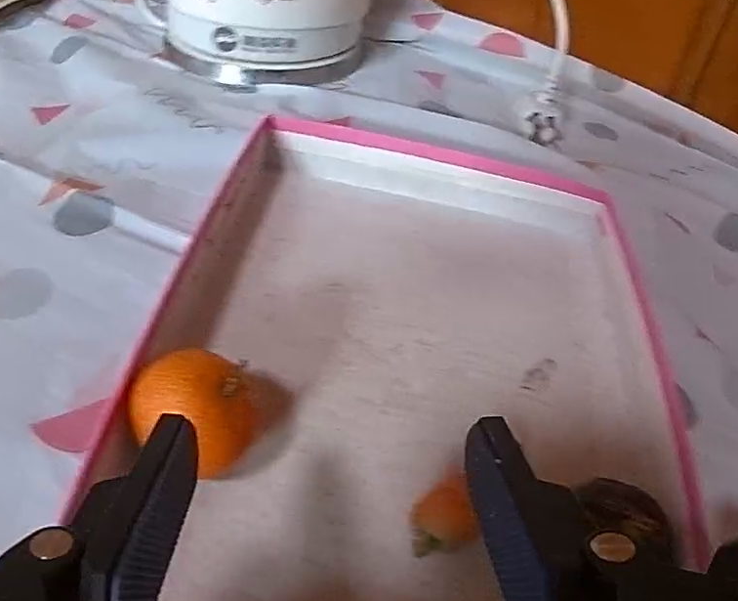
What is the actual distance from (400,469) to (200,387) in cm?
7.5

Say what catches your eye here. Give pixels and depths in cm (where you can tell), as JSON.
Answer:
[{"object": "pink tray", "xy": [178, 290], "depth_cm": 20.2}, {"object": "orange", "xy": [192, 407]}]

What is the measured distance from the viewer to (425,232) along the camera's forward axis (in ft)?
0.947

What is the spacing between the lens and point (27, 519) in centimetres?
15.5

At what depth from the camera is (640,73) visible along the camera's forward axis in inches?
18.08

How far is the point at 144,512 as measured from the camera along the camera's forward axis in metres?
0.084

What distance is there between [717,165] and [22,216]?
1.614ft

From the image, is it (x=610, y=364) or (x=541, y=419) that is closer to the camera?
(x=541, y=419)

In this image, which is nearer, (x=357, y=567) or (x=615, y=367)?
(x=357, y=567)

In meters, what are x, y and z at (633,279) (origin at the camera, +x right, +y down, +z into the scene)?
(0.120, -0.008, 0.253)

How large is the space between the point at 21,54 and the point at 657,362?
45.2cm

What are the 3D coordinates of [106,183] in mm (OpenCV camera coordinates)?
(-130, -58, 274)

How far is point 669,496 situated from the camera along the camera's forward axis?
0.185 metres

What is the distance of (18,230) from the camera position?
0.798 feet

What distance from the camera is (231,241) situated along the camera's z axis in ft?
0.836

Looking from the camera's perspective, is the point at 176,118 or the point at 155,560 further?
the point at 176,118

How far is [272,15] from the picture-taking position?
0.344 metres

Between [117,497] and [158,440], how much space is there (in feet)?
0.062
